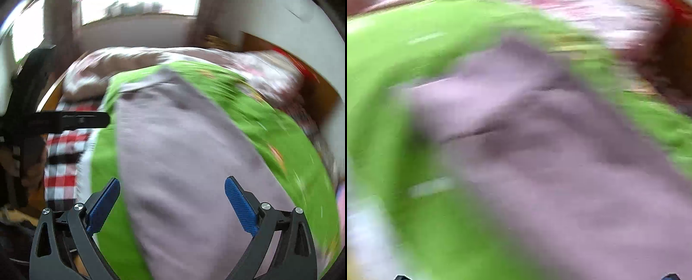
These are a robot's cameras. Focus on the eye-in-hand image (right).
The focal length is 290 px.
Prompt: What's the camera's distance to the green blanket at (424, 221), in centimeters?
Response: Roughly 15.4 centimeters.

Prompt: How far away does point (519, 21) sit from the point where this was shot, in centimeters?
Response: I'd say 34.0 centimeters.

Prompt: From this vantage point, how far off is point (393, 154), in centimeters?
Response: It's roughly 16.6 centimeters from the lens.

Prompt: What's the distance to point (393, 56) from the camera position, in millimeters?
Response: Roughly 218 millimeters.

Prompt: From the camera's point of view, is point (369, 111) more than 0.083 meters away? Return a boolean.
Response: True

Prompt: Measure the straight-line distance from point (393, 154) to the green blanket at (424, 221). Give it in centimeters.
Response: Around 4.5 centimeters, point to point.

